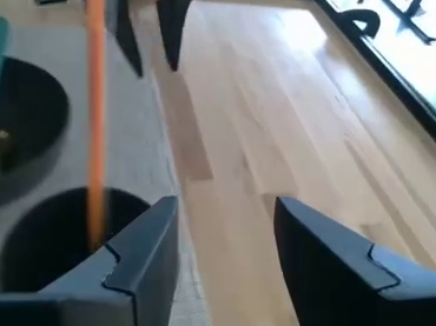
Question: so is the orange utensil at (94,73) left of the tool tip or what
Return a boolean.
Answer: True

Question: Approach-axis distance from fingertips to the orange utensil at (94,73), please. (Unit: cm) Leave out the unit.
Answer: 6.9

